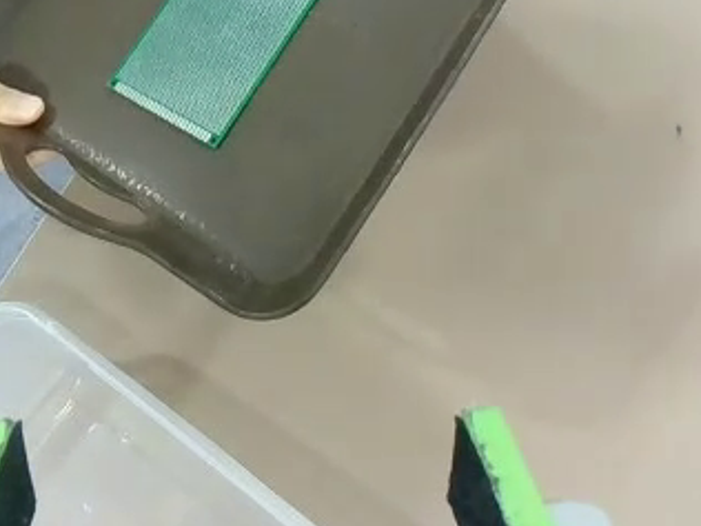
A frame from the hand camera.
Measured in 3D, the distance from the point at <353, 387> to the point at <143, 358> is 15.6 centimetres.
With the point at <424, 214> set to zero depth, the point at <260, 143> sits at -12.8 centimetres.
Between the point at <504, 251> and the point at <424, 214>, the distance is 6.4 centimetres.
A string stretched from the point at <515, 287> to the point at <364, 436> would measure 14.4 centimetres.
